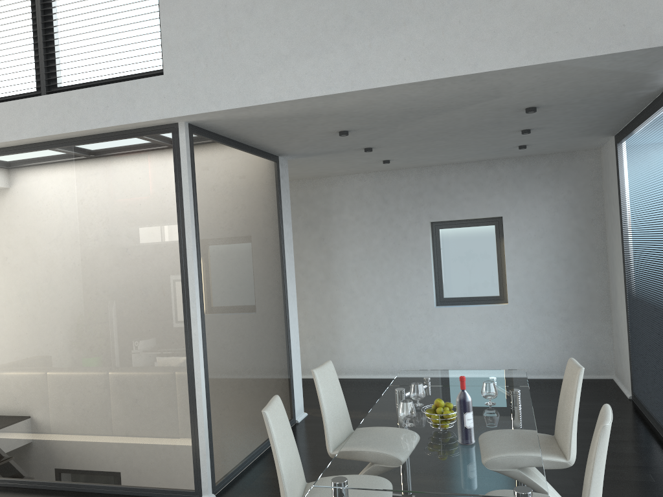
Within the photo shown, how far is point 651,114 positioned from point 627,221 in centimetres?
145

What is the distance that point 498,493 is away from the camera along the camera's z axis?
2.23 m

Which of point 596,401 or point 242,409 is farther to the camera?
point 596,401

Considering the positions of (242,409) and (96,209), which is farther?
(242,409)

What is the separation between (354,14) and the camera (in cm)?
356

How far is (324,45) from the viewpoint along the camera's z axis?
3622 millimetres

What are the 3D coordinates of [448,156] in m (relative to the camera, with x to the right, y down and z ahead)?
(1.34, -1.05, 6.59)

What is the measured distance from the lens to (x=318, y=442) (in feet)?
16.9

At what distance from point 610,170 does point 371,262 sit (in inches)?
118

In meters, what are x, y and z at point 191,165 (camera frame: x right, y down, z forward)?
(-1.01, -0.59, 4.13)

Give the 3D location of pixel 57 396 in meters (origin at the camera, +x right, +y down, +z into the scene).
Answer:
(-2.11, 1.14, 4.44)

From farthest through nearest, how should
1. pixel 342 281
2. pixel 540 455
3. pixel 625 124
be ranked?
pixel 342 281, pixel 625 124, pixel 540 455

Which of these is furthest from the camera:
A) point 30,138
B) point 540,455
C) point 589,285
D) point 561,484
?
point 589,285

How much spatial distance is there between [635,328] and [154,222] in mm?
4514

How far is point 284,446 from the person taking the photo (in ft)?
9.31

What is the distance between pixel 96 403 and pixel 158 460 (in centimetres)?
65

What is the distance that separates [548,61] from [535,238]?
4.03 metres

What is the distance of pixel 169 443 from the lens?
417 cm

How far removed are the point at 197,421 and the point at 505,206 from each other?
4627mm

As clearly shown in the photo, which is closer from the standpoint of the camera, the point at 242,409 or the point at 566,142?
the point at 242,409

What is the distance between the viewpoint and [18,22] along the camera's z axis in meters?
4.50

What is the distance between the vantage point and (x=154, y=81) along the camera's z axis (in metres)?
3.97

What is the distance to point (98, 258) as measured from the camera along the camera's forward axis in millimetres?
4313
